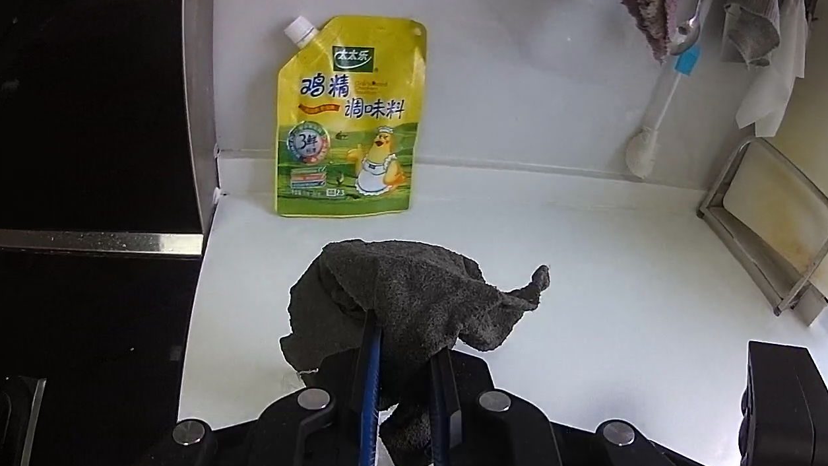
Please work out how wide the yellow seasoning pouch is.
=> ~12.2 centimeters.
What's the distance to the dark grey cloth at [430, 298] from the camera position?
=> ~11.3 centimeters.
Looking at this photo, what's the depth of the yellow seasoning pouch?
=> ~32.2 centimeters.
